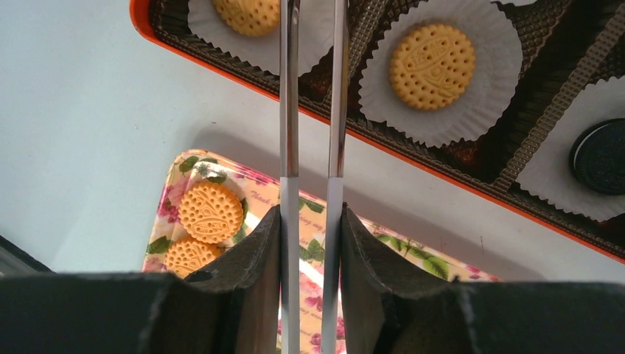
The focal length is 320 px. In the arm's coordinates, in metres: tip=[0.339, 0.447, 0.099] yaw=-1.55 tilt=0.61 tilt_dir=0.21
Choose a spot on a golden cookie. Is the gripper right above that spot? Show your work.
Golden cookie: at (433, 62)
Spot straight below the gripper: (327, 168)
Gap right in the picture ≈ 0.061 m
Gap up in the picture ≈ 0.070 m
Picture right, in the arm's axes = (cos(yaw), sin(yaw)) = (cos(-1.55), sin(-1.55)) = (0.021, -1.000)
Picture up, in the arm's axes = (-sin(yaw), cos(yaw)) = (1.000, 0.021)
Move = gap right × picture right + gap up × picture up = 0.061 × (0.021, -1.000) + 0.070 × (1.000, 0.021) = (0.071, -0.060) m
New position = tip + move = (0.339, 0.447) + (0.071, -0.060) = (0.410, 0.387) m
Length of the move = √(0.071² + (-0.060)²) = 0.093 m
Lined up (within 0.02 m)? 0.093 ≥ 0.02, so no
